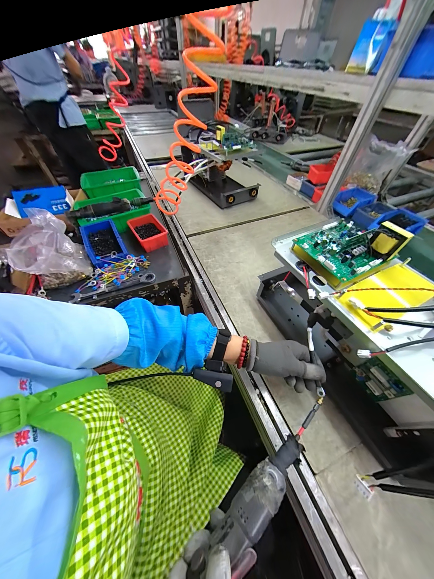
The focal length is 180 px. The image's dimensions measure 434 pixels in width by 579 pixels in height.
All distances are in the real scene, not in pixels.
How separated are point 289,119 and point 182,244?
66.44 inches

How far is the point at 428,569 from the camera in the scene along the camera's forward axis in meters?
0.25

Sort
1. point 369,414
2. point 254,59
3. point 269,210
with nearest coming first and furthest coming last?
point 369,414 < point 269,210 < point 254,59

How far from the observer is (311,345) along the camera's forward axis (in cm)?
34.1

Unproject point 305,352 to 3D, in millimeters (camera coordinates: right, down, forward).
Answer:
(164, 116, 339)

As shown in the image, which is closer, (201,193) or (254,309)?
(254,309)

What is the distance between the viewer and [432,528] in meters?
0.27

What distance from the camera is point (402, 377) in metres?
0.24

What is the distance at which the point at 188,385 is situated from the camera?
0.51 meters

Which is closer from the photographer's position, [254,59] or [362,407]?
[362,407]

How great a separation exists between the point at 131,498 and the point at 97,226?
0.68m

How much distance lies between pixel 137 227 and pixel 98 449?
2.044ft

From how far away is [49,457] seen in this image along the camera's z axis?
16.1 centimetres

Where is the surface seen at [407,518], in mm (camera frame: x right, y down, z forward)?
(291, 350, 280)

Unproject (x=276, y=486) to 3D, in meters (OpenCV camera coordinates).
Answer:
(0.076, 0.249, 0.232)

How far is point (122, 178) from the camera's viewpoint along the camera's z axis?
864mm

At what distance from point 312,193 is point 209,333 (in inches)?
36.73

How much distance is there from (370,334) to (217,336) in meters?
0.24

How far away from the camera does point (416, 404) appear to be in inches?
11.41

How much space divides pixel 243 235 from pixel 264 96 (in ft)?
6.45

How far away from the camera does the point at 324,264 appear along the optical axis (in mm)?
322

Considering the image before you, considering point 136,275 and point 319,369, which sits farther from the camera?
point 136,275

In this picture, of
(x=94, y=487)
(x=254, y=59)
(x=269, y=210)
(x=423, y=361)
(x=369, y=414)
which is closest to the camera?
(x=94, y=487)
